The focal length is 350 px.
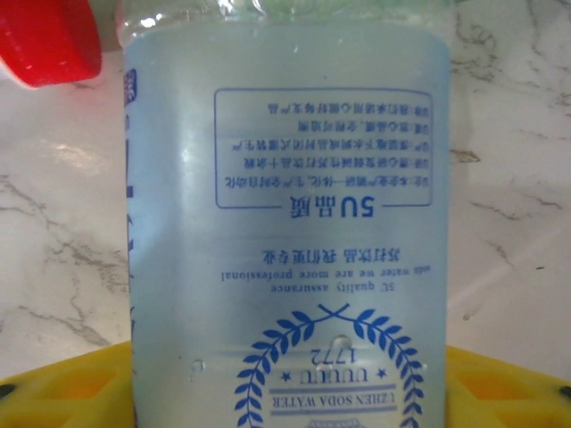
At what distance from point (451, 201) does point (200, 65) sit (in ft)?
0.283

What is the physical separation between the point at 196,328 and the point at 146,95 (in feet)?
0.127

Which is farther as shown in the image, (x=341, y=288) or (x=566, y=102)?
(x=566, y=102)

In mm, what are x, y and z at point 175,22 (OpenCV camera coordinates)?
(-17, -31, 55)

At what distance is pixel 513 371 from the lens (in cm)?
7.0

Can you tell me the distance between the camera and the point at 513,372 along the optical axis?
6.9cm

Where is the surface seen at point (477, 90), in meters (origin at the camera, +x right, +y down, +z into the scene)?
(0.059, -0.039, 0.107)

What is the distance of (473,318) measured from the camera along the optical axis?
109mm

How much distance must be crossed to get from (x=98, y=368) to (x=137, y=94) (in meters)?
0.055

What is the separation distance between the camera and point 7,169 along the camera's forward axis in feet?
0.342

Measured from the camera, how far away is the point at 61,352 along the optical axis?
4.18 inches

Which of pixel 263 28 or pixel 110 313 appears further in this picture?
pixel 110 313

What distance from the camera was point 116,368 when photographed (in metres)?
0.071

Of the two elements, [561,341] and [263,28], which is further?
[561,341]

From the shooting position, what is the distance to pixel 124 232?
106mm

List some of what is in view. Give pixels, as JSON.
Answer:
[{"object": "clear labelled bottle", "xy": [285, 178]}]

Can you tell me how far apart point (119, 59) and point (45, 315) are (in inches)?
3.17

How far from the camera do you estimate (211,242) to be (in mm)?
55
